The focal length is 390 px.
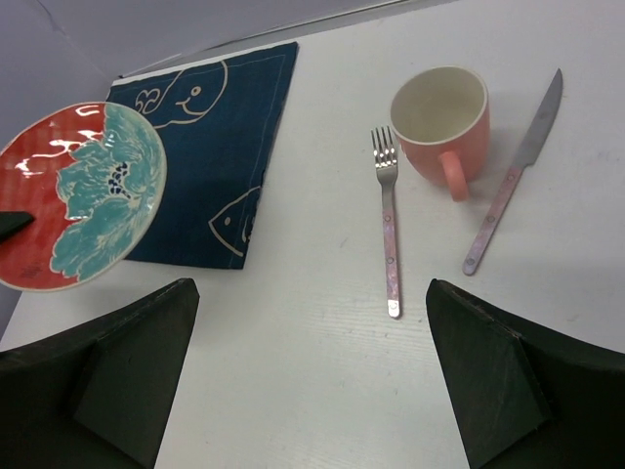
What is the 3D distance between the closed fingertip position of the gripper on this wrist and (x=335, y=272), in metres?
0.275

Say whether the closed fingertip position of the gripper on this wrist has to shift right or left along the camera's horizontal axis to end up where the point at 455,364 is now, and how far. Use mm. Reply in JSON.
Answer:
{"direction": "right", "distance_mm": 45}

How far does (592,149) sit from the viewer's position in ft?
1.147

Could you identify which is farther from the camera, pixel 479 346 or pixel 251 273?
pixel 251 273

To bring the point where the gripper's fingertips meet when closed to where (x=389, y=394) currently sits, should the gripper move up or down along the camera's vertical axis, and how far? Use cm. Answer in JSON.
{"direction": "down", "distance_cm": 12.7}

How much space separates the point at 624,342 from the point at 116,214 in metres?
0.467

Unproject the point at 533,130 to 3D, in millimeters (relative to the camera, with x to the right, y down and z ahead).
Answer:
(223, -102, 378)

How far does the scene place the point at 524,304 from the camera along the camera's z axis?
32.9 centimetres

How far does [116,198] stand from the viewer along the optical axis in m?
0.411

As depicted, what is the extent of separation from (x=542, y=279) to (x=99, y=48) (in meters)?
0.894

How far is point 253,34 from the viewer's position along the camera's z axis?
2.184 ft

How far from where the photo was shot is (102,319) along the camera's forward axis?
0.101m

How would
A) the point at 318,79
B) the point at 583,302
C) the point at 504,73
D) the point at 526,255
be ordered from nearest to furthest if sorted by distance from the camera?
1. the point at 583,302
2. the point at 526,255
3. the point at 504,73
4. the point at 318,79

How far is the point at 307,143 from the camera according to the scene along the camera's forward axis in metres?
0.509

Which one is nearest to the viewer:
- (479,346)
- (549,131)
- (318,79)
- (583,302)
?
(479,346)

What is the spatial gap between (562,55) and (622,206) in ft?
0.585

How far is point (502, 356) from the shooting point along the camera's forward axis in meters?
0.088

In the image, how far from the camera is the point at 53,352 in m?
0.077

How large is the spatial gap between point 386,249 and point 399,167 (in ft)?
0.327

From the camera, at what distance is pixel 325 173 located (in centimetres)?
47.8

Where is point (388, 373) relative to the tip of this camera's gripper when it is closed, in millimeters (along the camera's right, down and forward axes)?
(74, 111, 210)

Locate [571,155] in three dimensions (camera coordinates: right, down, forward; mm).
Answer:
(246, -72, 356)

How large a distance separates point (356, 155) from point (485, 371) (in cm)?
39.2

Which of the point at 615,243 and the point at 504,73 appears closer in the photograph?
the point at 615,243

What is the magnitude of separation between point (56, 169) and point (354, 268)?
35.8 centimetres

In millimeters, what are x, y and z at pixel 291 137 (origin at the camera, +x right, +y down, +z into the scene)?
(-24, -131, 526)

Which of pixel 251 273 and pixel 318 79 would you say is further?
pixel 318 79
